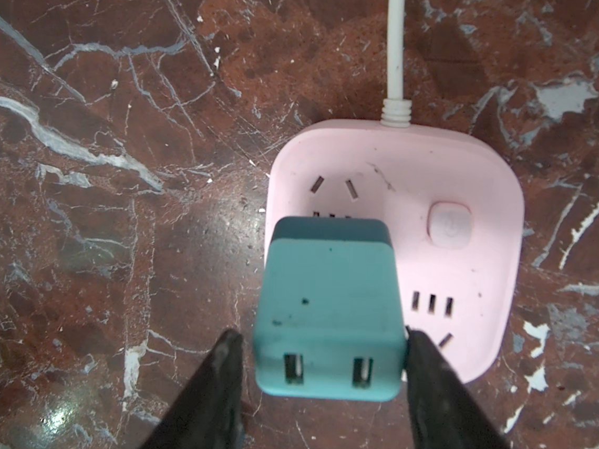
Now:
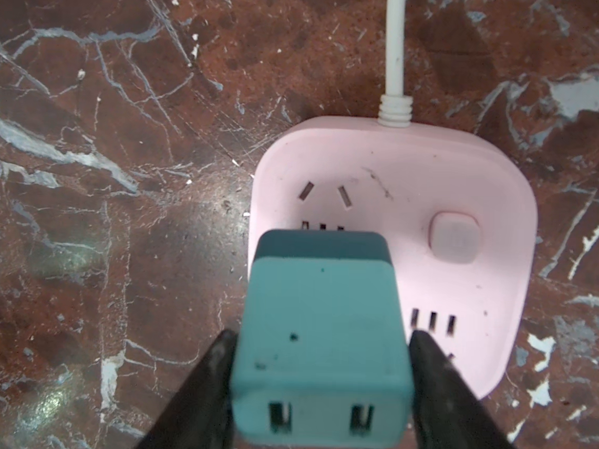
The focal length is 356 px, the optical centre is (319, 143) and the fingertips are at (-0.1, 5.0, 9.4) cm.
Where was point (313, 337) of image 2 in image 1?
[322, 301]
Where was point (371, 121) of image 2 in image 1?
[374, 123]
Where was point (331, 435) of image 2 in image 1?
[337, 386]
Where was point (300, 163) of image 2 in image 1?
[311, 159]
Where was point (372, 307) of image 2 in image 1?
[372, 279]
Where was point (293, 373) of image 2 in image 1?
[305, 329]
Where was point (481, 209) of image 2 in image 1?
[473, 199]
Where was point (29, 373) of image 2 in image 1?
[57, 363]
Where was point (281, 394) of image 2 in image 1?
[294, 346]
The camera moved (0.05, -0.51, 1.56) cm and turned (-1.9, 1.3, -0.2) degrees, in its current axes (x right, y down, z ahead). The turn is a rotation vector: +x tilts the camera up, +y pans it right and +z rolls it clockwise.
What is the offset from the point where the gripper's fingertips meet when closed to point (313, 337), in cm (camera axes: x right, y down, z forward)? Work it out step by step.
Same point in image 1: (322, 301)
Lens distortion: small
Corrected for the turn = (322, 301) rotated by (1.9, -1.3, 0.2) degrees = (313, 287)
Shift in y = 287 - 337 = -50 px
Pixels from centre = 287 - 143 = 144 px
Depth = (focal length * move down - pixels from centre * move ahead) / shift = (356 * (-0.51) - 144 * 1.56) / (-50) = (-181.56 - 224.64) / (-50) = -406.2 / (-50) = 8.1 cm
Right of the camera ≈ -0.1 cm
Down from the camera ≈ 4.2 cm
Offset = (right, down, depth) - fingertips = (-0.1, 4.2, 8.1) - (-0.1, 5.0, 9.4) = (0.0, -0.8, -1.3) cm
Is that point where the fingertips would close? maybe
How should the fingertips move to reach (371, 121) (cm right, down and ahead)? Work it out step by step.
Same point in image 1: (374, 123)
Lens distortion: small
Corrected for the turn = (374, 123) rotated by (1.9, -1.3, 0.2) degrees = (366, 111)
Shift in y = 111 - 121 = -10 px
Pixels from centre = 111 - 143 = -32 px
Depth = (focal length * move down - pixels from centre * move ahead) / shift = (356 * (-0.51) - (-32) * 1.56) / (-10) = (-181.56 - (-49.92)) / (-10) = -131.64 / (-10) = 13.2 cm
Right of the camera = (x - centre x) * depth / focal length = (371 - 319) * 13.2 / 356 = 1.9 cm
Down from the camera = (y - centre y) * depth / focal length = (121 - 143) * 13.2 / 356 = -0.8 cm
Offset = (right, down, depth) - fingertips = (1.9, -0.8, 13.2) - (-0.1, 5.0, 9.4) = (2.0, -5.8, 3.8) cm
Is that point where the fingertips would close? no
